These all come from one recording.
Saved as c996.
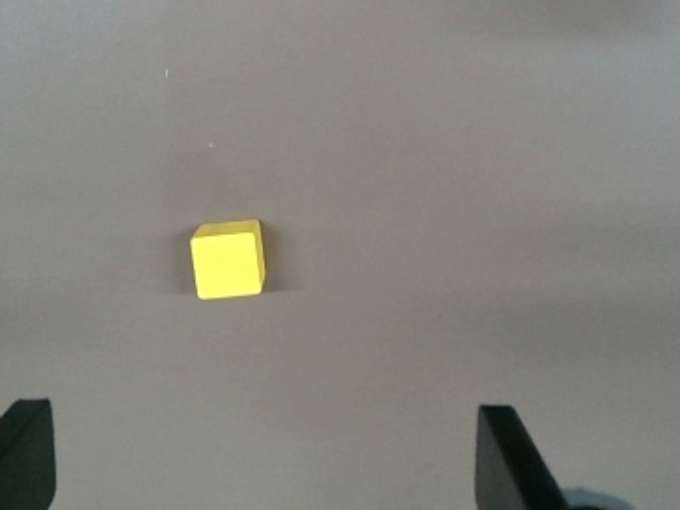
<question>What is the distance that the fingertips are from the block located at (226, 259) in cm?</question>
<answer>38.6</answer>
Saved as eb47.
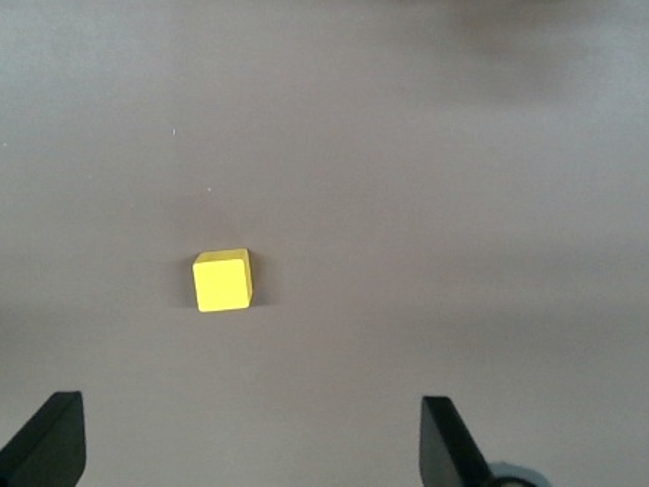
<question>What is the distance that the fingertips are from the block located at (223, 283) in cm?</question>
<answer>38.6</answer>
